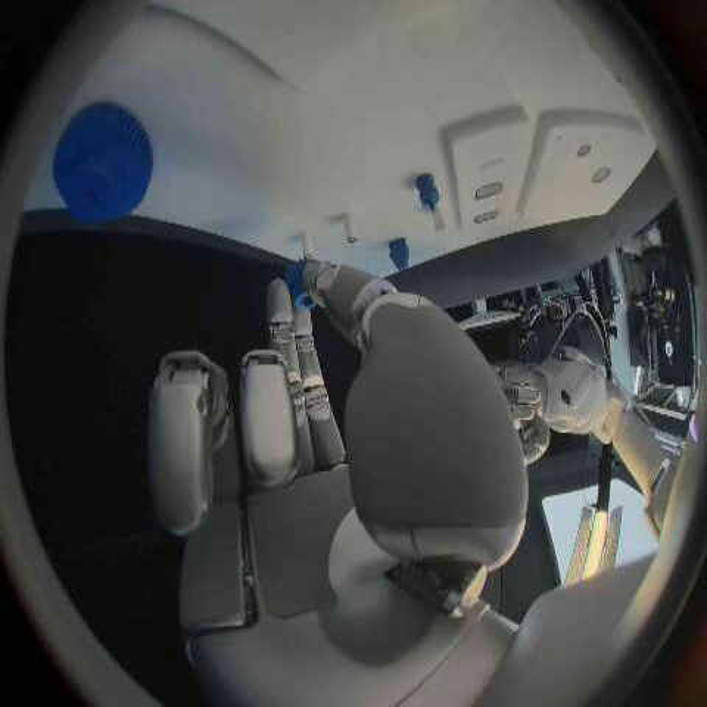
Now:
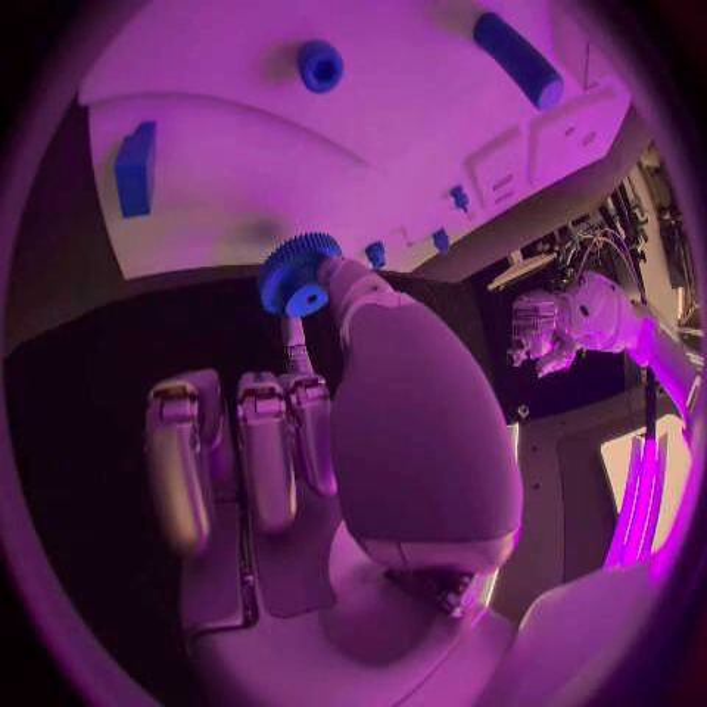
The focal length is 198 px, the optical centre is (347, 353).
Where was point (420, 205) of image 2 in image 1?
[371, 187]
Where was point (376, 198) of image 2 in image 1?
[299, 150]
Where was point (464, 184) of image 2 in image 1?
[437, 174]
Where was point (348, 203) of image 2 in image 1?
[255, 149]
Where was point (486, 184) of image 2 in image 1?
[468, 186]
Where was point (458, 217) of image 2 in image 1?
[425, 225]
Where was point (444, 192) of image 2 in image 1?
[408, 176]
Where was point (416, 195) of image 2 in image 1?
[363, 165]
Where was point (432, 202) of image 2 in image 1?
[389, 188]
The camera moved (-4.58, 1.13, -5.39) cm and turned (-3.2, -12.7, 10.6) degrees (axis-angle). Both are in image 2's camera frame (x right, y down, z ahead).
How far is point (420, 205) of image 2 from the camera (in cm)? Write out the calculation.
Same point in image 1: (371, 187)
Lens distortion: too large to triangulate
Depth by eye ≈ 16.2 cm
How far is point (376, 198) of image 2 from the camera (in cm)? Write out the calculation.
Same point in image 1: (299, 150)
Lens distortion: too large to triangulate
Depth by eye ≈ 13.7 cm
